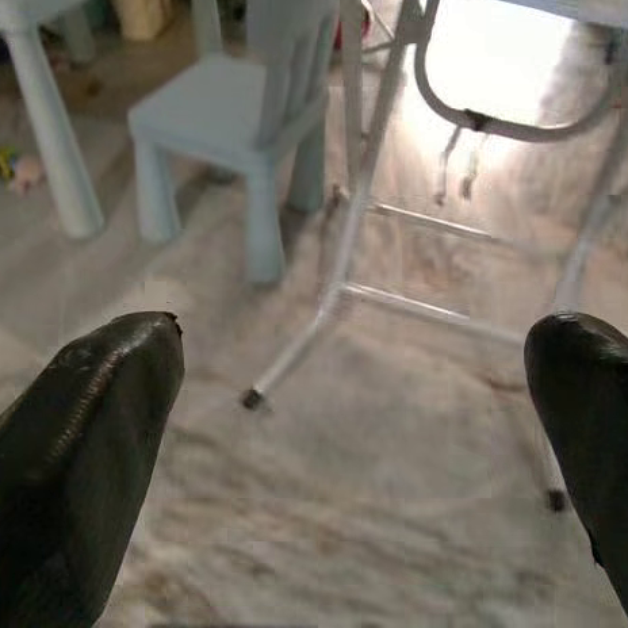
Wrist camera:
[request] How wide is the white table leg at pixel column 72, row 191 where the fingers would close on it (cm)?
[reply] ~6.4 cm
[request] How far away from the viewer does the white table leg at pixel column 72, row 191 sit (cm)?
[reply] ~107.3 cm
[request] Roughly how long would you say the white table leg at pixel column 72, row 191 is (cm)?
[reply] ~39.5 cm
